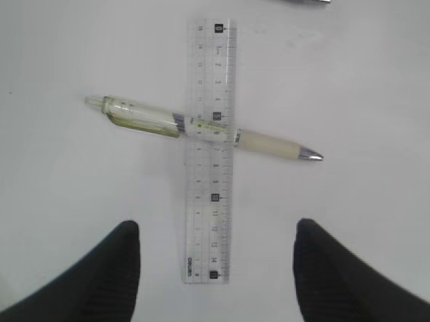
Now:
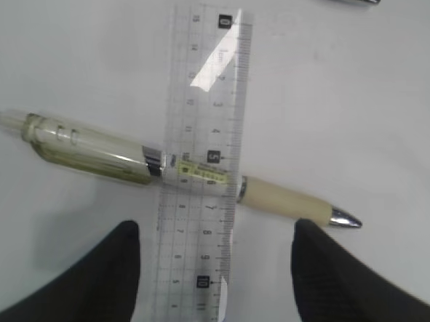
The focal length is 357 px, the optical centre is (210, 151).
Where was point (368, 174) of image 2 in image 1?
[328, 124]
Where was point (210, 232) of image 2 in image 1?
[218, 165]
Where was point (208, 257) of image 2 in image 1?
[217, 181]
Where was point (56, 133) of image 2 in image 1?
[121, 107]
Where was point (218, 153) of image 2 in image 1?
[220, 113]
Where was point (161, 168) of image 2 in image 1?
[184, 125]
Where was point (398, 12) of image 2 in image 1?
[347, 6]
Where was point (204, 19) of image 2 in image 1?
[205, 28]
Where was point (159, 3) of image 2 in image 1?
[178, 19]
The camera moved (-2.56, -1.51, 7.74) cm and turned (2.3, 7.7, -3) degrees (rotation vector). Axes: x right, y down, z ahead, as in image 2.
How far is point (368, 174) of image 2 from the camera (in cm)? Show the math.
Match in image 1: (328, 124)
Lens distortion: small
Without the rotation = (328, 124) rotated by (-2.3, -7.7, 3) degrees = (277, 144)
Disparity in x = 277 - 368 = -91 px
Pixels from centre = 277 - 210 = 67 px
Depth = (focal length · move right - pixels from centre · move ahead) / disparity = (357 · (-2.56) - 67 · 7.74) / (-91) = (-913.92 - 518.58) / (-91) = -1432.5 / (-91) = 15.7 cm
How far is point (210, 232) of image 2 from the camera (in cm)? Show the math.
Match in image 1: (218, 165)
Lens distortion: small
Without the rotation = (218, 165) rotated by (-2.3, -7.7, 3) degrees = (169, 179)
Disparity in y = 179 - 232 = -53 px
Pixels from centre = 179 - 151 = 28 px
Depth = (focal length · move down - pixels from centre · move ahead) / disparity = (357 · (-1.51) - 28 · 7.74) / (-53) = (-539.07 - 216.72) / (-53) = -755.79 / (-53) = 14.3 cm
